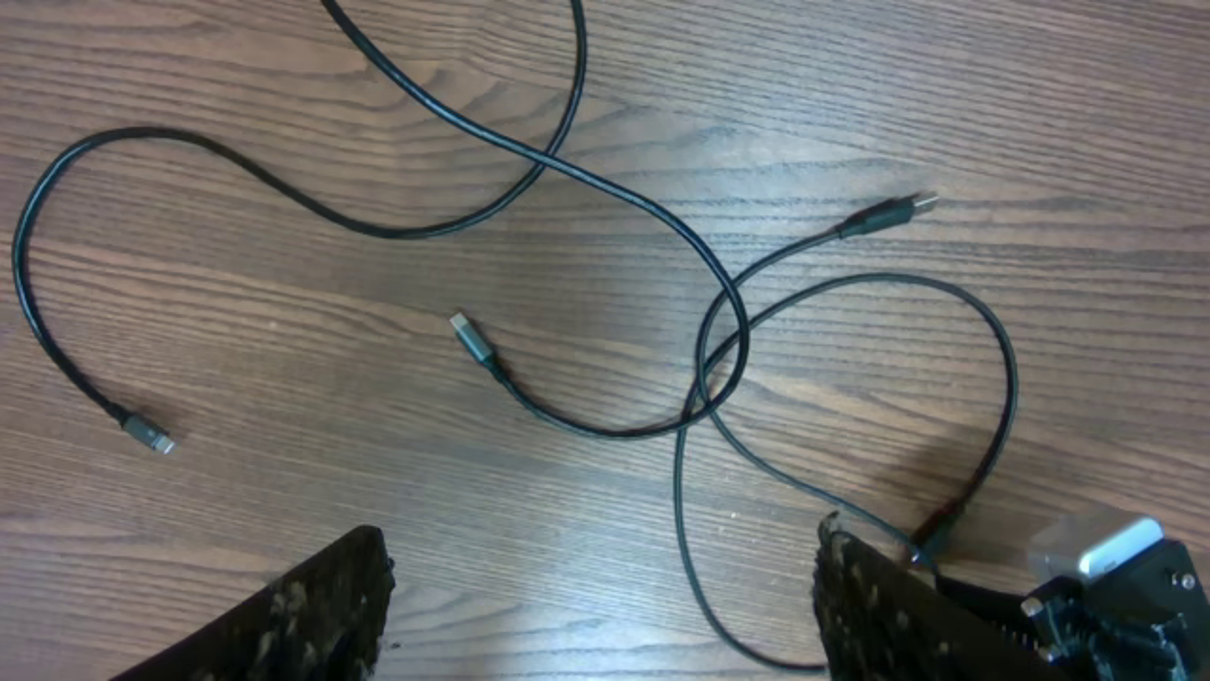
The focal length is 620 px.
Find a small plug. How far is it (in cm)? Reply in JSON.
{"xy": [144, 432], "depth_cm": 33.6}
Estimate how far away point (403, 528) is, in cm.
35.1
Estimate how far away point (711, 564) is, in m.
0.352
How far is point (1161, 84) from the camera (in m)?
0.300
